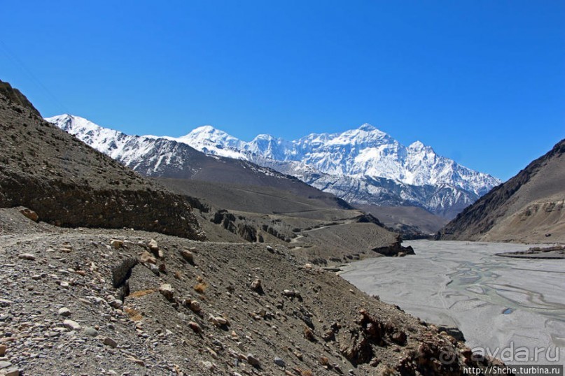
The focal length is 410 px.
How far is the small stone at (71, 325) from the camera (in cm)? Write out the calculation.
Opposite edges: (63, 320), (80, 328)
Real size: about 31.9 cm
Size in the image = sqrt((80 - 63)^2 + (328 - 320)^2) = 19 px
Depth = focal length * real size / size in the image = 410 * 31.9 / 19 = 688.4 cm
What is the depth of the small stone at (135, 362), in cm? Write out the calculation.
Opposite edges: (126, 358), (144, 364)
Real size: about 32.9 cm
Size in the image = sqrt((144 - 126)^2 + (364 - 358)^2) = 19 px
Depth = focal length * real size / size in the image = 410 * 32.9 / 19 = 709.9 cm
